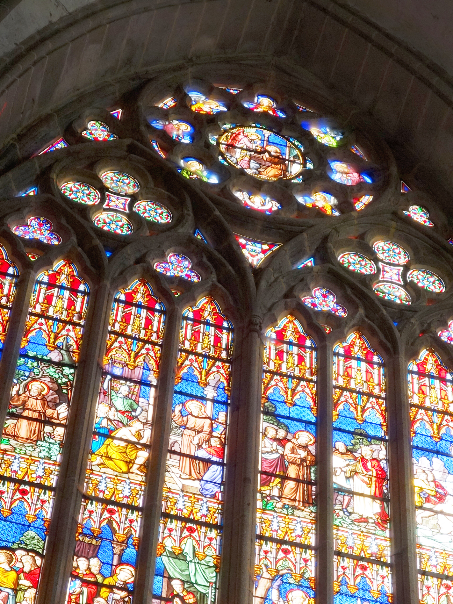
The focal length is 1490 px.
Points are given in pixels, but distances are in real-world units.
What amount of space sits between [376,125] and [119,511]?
17.4 ft

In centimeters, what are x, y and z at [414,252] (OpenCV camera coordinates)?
(158, -41, 1249)

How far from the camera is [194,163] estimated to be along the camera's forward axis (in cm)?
1250

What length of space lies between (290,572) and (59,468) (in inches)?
64.2

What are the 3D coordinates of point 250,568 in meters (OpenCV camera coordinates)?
(0.15, 1.67, 9.24)

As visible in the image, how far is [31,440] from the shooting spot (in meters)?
9.69

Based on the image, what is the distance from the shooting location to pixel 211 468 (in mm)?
9931

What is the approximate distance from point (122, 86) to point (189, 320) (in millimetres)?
2644

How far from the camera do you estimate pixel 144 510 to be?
373 inches

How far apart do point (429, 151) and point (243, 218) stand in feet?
6.79

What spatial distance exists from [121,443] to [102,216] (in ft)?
7.71

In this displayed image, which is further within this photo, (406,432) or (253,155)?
(253,155)

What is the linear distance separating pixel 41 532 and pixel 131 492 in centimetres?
70

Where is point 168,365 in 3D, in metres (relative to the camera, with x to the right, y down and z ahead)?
(-0.41, 0.45, 10.48)

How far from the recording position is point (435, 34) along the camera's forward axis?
41.4 feet

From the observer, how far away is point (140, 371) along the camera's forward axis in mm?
10453

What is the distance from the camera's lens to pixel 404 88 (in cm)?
1302

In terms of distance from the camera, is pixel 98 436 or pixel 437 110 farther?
pixel 437 110

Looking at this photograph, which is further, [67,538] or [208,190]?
[208,190]

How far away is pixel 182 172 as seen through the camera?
40.3 feet

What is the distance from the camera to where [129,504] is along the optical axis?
31.2 feet
